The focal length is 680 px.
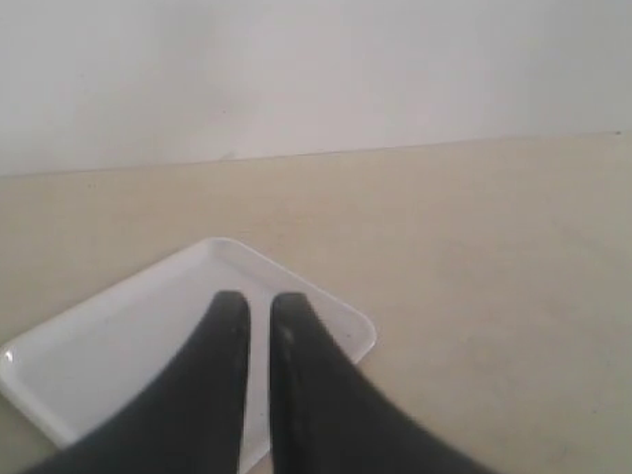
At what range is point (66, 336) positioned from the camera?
53.0 cm

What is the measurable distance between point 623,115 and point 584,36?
20.7cm

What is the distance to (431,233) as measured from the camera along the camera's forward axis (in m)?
0.768

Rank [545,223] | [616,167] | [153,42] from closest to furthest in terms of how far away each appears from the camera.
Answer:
[153,42], [545,223], [616,167]

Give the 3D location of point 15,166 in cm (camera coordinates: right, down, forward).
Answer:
(-32.2, -7.6, 70.8)

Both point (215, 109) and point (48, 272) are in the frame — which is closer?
point (48, 272)

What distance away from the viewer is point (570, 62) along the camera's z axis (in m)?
1.006

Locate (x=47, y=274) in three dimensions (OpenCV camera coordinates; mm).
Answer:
(-236, 33, 588)

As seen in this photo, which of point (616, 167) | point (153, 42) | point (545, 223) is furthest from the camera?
point (616, 167)

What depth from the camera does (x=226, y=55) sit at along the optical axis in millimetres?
747

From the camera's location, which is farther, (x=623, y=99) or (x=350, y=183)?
(x=623, y=99)

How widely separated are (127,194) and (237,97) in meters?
0.175

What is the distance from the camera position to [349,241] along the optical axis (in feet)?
2.373

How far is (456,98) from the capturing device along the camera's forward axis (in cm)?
94.7

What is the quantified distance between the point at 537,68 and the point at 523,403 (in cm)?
57.9

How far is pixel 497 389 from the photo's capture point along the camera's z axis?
575 millimetres

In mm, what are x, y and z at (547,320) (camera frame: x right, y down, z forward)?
(217, 77, 668)

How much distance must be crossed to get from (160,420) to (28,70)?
0.662m

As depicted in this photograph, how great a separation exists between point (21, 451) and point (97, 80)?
1.300ft

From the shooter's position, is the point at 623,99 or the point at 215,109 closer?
the point at 215,109

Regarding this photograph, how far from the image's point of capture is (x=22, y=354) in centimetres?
50.3

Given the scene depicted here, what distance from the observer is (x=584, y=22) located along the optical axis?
97.0cm

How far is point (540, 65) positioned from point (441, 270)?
43.7 centimetres
